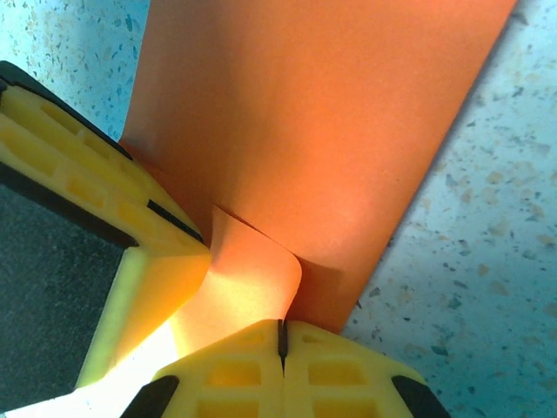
The scene depth at the spot at pixel <478, 401> is 3 inches.
The camera sees the spot at pixel <466, 208> at a depth of 3 inches.
In terms of distance to the camera, between the spot at pixel <283, 85> and the spot at pixel <175, 350> the larger belongs to the spot at pixel <175, 350>.
From where the picture was taken, the spot at pixel <294, 19> is about 3 inches away.
The z-distance from the camera to the spot at pixel <133, 299> is 3 inches.
Going straight from the spot at pixel <488, 78> to the spot at pixel <283, 85> covers 2 inches.
